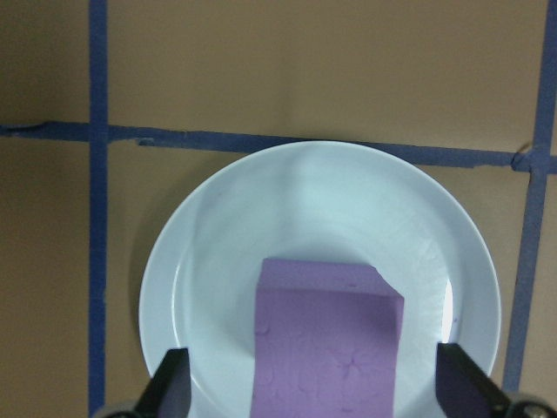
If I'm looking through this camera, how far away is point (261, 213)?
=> 21.7 cm
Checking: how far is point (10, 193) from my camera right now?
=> 22.7 cm
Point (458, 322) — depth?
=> 22.4 cm
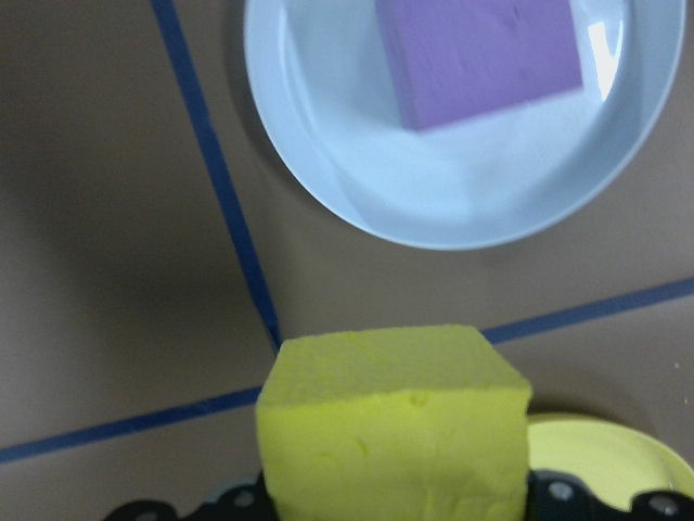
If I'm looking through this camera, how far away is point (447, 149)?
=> 24.7 cm
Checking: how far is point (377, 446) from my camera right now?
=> 11.8 cm
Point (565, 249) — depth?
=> 26.5 cm
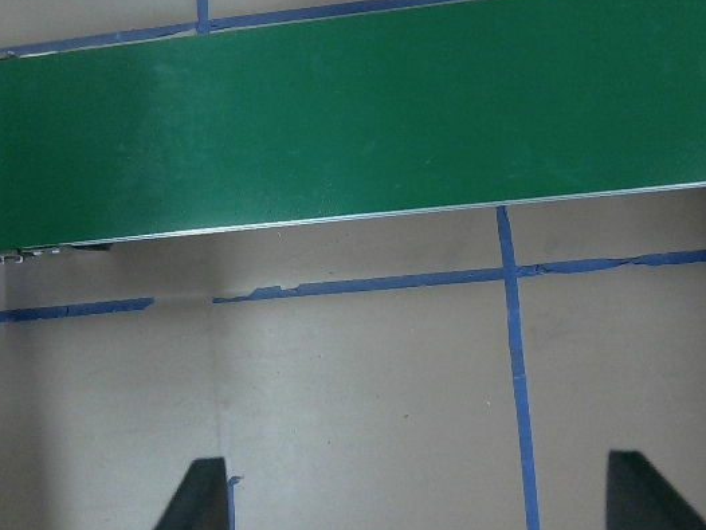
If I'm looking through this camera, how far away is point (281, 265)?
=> 53.2 cm
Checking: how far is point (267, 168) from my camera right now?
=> 45.7 cm
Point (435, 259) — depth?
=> 51.6 cm
